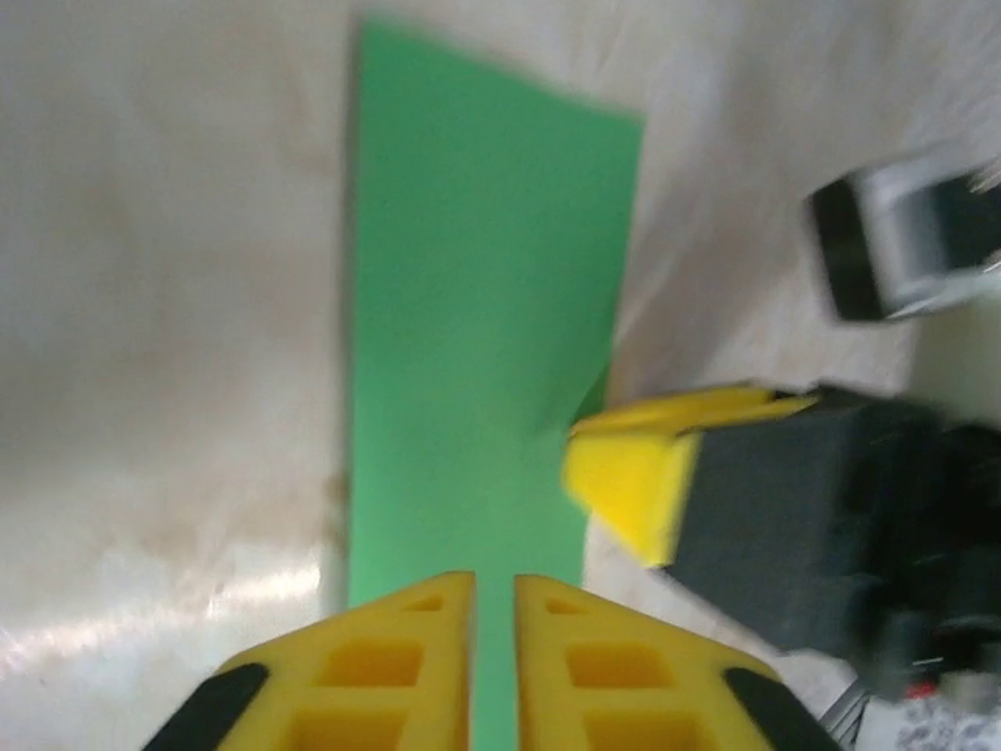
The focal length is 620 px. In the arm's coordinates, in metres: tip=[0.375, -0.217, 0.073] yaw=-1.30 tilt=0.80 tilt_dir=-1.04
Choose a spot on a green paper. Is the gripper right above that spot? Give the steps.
Green paper: pixel (495, 186)
Spot straight below the gripper: (308, 487)
Error right in the image ~ 0.053 m
Error up in the image ~ 0.063 m
Image right, in the arm's axes = (cos(yaw), sin(yaw)) = (cos(-1.30), sin(-1.30)) = (0.267, -0.964)
Image up, in the arm's axes = (-sin(yaw), cos(yaw)) = (0.964, 0.267)
Move = error right * image right + error up * image up = 0.053 * (0.267, -0.964) + 0.063 * (0.964, 0.267) = (0.075, -0.034) m
Target = tip + move = (0.375, -0.217) + (0.075, -0.034) = (0.450, -0.251) m
Length of the move = sqrt(0.075**2 + (-0.034)**2) = 0.082 m
Lined up (within 0.02 m)? 0.082 >= 0.02, so no
